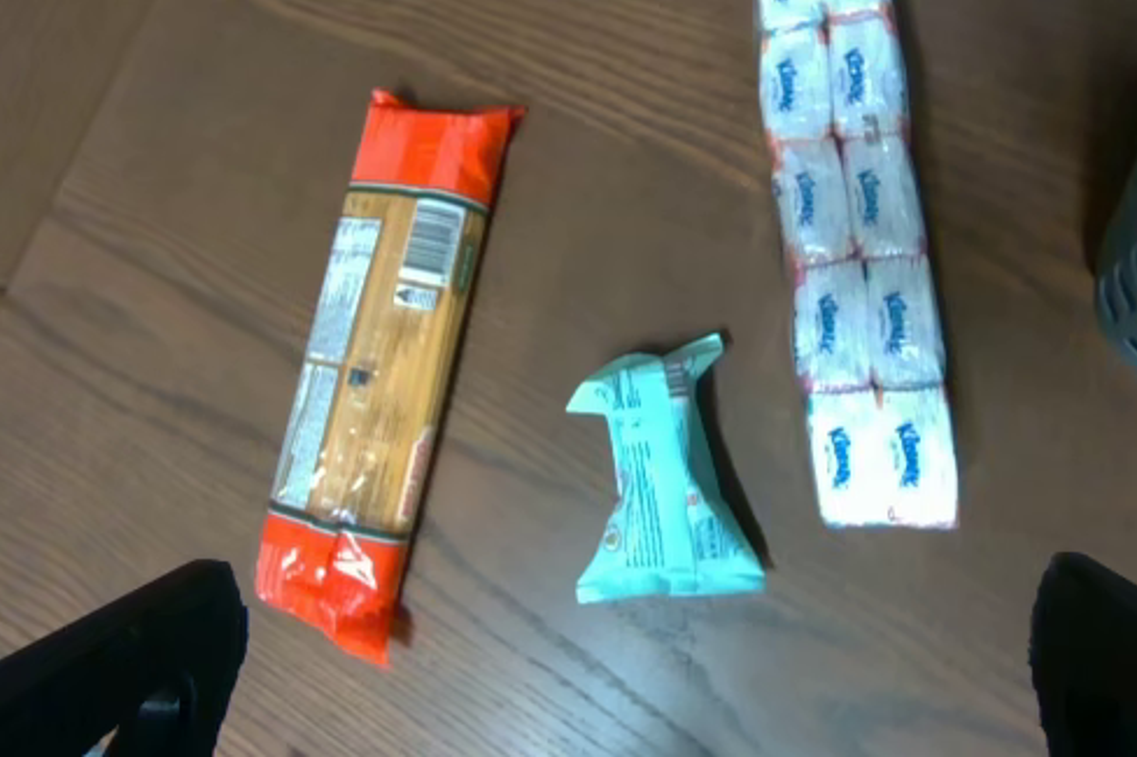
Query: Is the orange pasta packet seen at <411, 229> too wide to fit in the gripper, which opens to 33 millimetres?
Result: Yep.
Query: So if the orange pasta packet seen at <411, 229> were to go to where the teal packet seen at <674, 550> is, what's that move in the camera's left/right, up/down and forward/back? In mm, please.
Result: Right: 134 millimetres, down: 154 millimetres, back: 62 millimetres.
